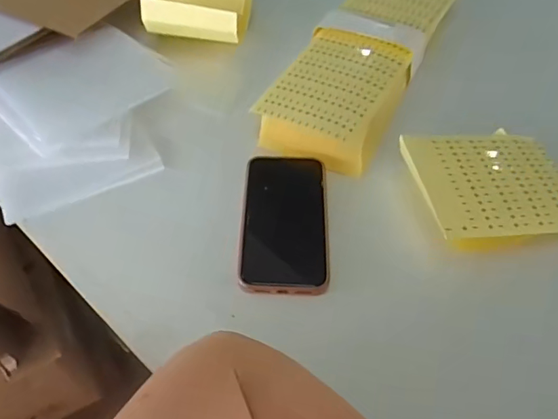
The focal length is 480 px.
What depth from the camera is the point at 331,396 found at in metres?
0.27

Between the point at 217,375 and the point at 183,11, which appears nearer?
the point at 217,375

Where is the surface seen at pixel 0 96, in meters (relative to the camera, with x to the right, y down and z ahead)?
(-0.296, -0.120, 0.502)

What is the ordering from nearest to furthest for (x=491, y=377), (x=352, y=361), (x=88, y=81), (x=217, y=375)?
(x=217, y=375)
(x=491, y=377)
(x=352, y=361)
(x=88, y=81)

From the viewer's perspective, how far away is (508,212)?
1.405ft

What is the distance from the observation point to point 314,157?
48.6cm

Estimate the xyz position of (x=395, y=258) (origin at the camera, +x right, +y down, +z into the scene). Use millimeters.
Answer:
(102, 43, 430)

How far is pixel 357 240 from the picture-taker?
454mm

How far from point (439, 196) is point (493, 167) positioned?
74 mm

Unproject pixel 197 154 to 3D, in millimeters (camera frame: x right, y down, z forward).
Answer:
(-86, -58, 508)

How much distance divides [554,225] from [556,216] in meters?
0.01

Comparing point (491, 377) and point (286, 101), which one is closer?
point (491, 377)

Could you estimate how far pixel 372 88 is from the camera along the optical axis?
0.51 metres

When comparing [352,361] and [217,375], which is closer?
[217,375]

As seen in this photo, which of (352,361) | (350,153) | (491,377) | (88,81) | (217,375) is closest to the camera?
(217,375)

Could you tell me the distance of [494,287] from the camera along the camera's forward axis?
39.1cm

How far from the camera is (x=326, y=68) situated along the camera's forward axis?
1.753 feet

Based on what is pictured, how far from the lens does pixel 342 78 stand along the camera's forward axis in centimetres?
52.5

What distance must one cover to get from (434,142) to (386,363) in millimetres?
205

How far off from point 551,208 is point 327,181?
0.20 m

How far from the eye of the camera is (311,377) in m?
0.28

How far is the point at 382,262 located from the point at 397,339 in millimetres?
67

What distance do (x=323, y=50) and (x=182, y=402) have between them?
0.43 m
